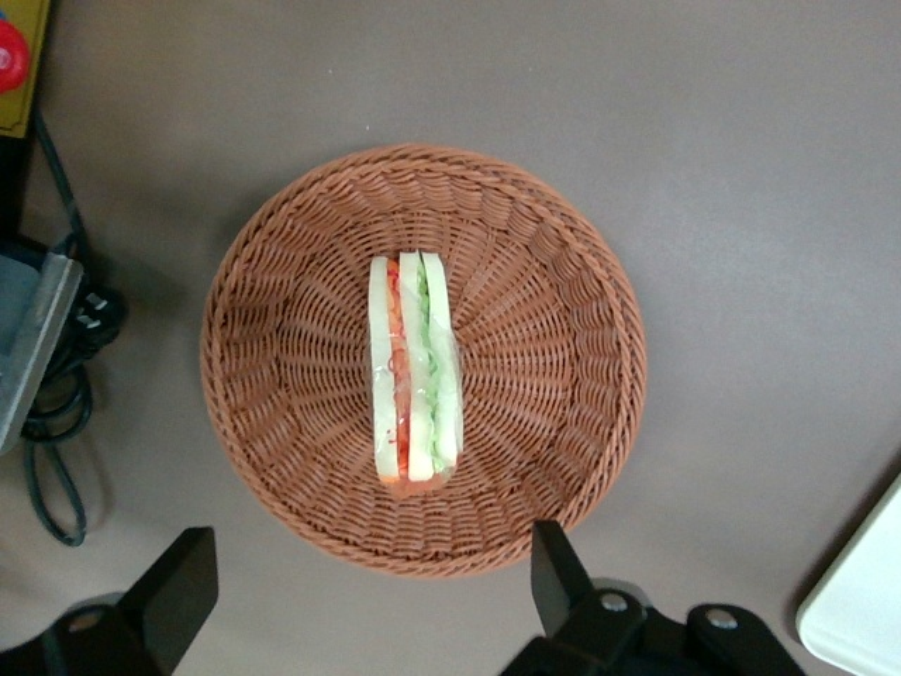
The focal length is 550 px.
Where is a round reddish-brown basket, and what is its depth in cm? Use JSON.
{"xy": [268, 421], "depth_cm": 40.2}
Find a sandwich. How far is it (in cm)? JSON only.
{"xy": [411, 375], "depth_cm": 31.6}
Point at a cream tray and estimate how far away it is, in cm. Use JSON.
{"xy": [860, 610], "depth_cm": 42.6}
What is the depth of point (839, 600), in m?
0.426
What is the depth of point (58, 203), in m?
0.399
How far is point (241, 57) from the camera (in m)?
0.369
